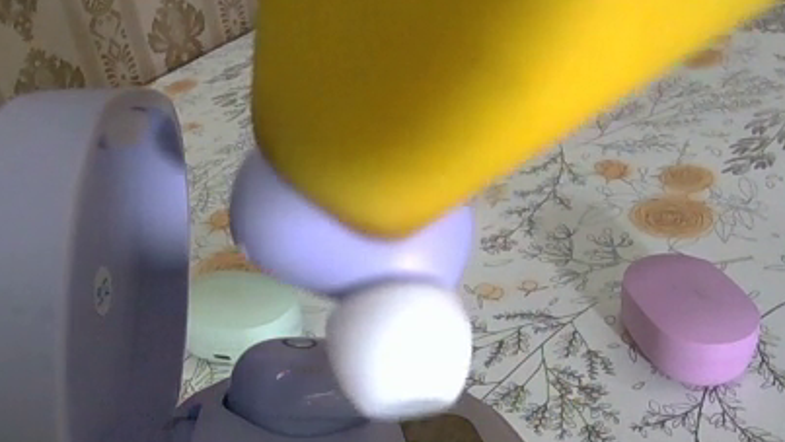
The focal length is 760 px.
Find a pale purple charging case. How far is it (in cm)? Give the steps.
Pixel: (686, 316)
Opposite edges: (634, 263), (743, 372)
Apparent size = √((743 − 634)² + (372 − 263)²) = 154 px
Real size ≈ 5.8 cm
Depth = focal length × real size / apparent size = 760 × 5.8 / 154 = 28.6 cm
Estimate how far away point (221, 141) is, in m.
0.530
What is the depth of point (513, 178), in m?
0.431
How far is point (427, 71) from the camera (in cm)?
4.6
